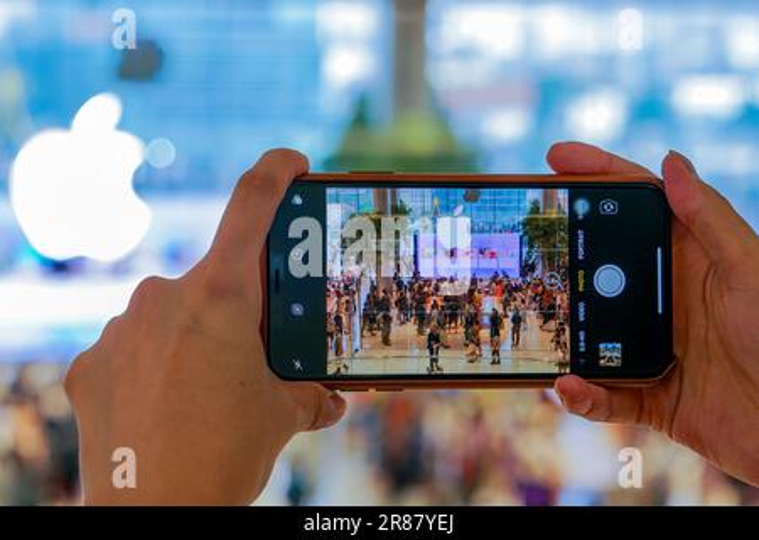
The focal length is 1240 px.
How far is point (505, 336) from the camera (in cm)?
44.6
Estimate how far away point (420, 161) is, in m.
0.63
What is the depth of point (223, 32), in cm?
62.4
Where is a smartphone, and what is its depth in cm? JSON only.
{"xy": [469, 280], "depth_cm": 44.6}
